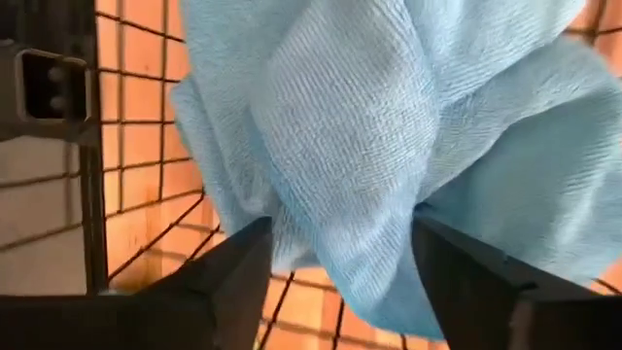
Checking: how far is the surface at (575, 227) from my camera right now in inches? Use a full sentence.
Answer:
The surface at (575, 227) has a depth from the camera of 4.7 in.
Camera distance of the surface at (524, 255) in inches? Use a full sentence.
Answer:
The distance between the lens and the surface at (524, 255) is 4.9 in.
the depth at the surface at (362, 17) in inches? Use a full sentence.
Answer:
Looking through the camera, the surface at (362, 17) is about 3.6 in away.
So how far away from us is the surface at (438, 294) in this picture in inches? Use a full sentence.
Answer:
The distance between the lens and the surface at (438, 294) is 3.4 in.
